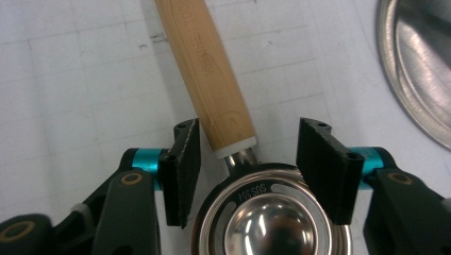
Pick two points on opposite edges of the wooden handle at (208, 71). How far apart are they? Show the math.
Real size ~ 2.2 cm
Endpoints: (184, 81), (229, 63)
Size in the image = sqrt((229 - 184)**2 + (81 - 63)**2) = 48 px
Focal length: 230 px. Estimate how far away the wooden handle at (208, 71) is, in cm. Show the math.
Distance = focal length * real size / size in the image = 230 * 2.2 / 48 = 10.5 cm
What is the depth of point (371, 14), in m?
0.130
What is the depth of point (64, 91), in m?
0.113
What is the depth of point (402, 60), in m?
0.125
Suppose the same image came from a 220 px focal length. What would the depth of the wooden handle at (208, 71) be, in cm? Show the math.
Distance = focal length * real size / size in the image = 220 * 2.2 / 48 = 10.1 cm
